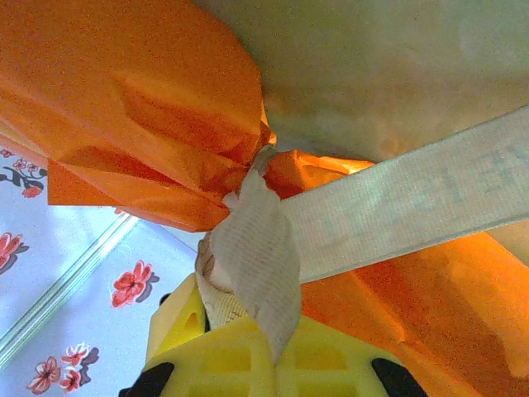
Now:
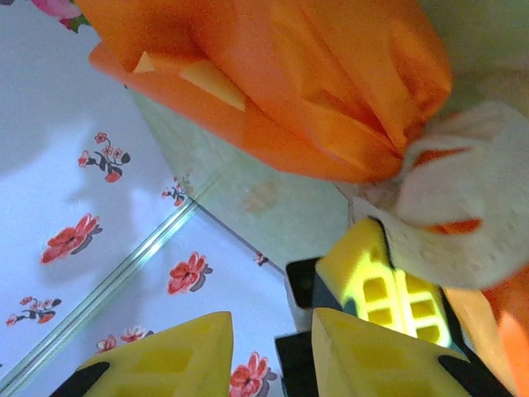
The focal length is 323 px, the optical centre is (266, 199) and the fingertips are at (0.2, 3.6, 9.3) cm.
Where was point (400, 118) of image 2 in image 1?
[198, 173]
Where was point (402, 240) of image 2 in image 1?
[210, 309]
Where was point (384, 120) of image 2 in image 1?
[176, 177]
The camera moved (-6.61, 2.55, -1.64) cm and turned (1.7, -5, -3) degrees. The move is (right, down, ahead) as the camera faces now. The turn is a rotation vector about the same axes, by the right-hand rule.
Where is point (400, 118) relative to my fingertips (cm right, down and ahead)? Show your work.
Same point in image 1: (198, 173)
Lens distortion: small
Without the rotation = (198, 173) rotated by (-1.7, 5, 3) degrees = (228, 180)
Disparity in x = 228 − 400 = -172 px
Pixels from centre = 228 − 266 = -38 px
Depth = (focal length × move right − pixels from centre × move ahead) ÷ disparity = (323 × (-6.61) − (-38) × (-1.64)) ÷ (-172) = (-2135.03 − 62.32) ÷ (-172) = -2197.35 ÷ (-172) = 12.8 cm
Right of the camera = (x − centre x) × depth ÷ focal length = (400 − 266) × 12.8 ÷ 323 = 5.3 cm
Down from the camera = (y − centre y) × depth ÷ focal length = (118 − 199) × 12.8 ÷ 323 = -3.2 cm
From the fingertips = (right, down, depth) − fingertips = (5.3, -3.2, 12.8) − (0.2, 3.6, 9.3) = (5.1, -6.8, 3.5) cm
Between the fingers? no
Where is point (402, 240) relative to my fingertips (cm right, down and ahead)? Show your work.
Same point in image 1: (210, 309)
Lens distortion: small
Without the rotation = (210, 309) rotated by (-1.7, 5, 3) degrees = (232, 316)
Disparity in x = 232 − 402 = -170 px
Pixels from centre = 232 − 266 = -34 px
Depth = (focal length × move right − pixels from centre × move ahead) ÷ disparity = (323 × (-6.61) − (-34) × (-1.64)) ÷ (-170) = (-2135.03 − 55.76) ÷ (-170) = -2190.79 ÷ (-170) = 12.9 cm
Right of the camera = (x − centre x) × depth ÷ focal length = (402 − 266) × 12.9 ÷ 323 = 5.4 cm
Down from the camera = (y − centre y) × depth ÷ focal length = (240 − 199) × 12.9 ÷ 323 = 1.6 cm
From the fingertips = (right, down, depth) − fingertips = (5.4, 1.6, 12.9) − (0.2, 3.6, 9.3) = (5.2, -2.0, 3.6) cm
Between the fingers? no
